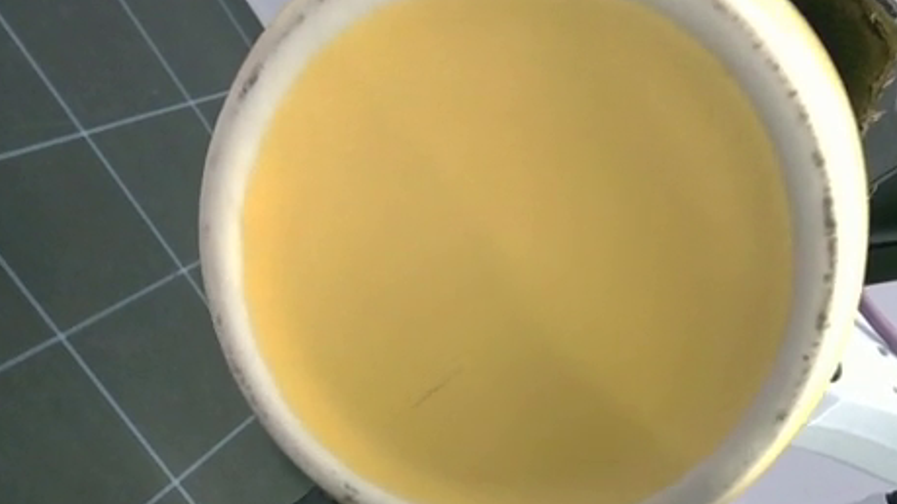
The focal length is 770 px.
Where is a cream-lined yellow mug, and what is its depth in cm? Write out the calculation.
Pixel: (536, 219)
Edges: (202, 230), (866, 230)
Span in the image = 866 − 202 = 664 px
True span ≈ 5.7 cm
Distance = focal length × true span ÷ span in the image = 770 × 5.7 ÷ 664 = 6.6 cm
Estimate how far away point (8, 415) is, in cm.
40.9
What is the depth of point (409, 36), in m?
0.062
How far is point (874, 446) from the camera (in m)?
0.342
